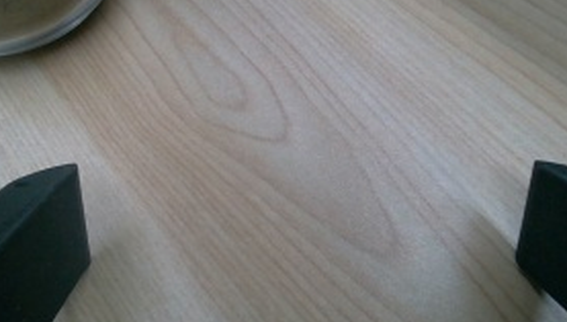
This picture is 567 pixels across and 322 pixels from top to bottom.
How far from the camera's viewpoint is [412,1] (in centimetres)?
17.9

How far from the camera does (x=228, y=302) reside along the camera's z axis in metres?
0.125

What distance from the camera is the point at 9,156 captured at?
139mm

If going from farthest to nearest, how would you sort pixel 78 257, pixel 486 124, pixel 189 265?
pixel 486 124
pixel 189 265
pixel 78 257

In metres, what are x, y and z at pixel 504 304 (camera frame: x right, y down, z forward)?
(0.063, 0.041, 0.131)

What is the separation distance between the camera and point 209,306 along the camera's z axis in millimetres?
125

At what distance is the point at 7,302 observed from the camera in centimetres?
6.5

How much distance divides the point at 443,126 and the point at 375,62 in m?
0.033

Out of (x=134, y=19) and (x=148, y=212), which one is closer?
(x=148, y=212)

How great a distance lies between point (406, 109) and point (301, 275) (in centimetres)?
6.8

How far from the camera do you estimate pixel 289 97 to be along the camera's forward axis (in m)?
0.155

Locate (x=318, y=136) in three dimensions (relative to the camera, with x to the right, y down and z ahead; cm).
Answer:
(1.1, -0.8, 14.9)

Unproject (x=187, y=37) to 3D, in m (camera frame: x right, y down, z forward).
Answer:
(-0.036, -0.046, 0.164)

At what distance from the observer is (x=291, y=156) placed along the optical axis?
5.72 inches

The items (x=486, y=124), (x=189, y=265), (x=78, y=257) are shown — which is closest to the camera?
(x=78, y=257)

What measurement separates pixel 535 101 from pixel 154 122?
0.438 feet

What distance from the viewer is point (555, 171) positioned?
9.2 cm

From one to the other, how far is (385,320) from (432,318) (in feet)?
0.044

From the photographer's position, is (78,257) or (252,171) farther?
(252,171)

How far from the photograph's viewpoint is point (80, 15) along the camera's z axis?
0.505 feet

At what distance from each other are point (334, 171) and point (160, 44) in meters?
0.080

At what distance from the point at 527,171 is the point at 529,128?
0.055ft

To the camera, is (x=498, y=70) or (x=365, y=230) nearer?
(x=365, y=230)
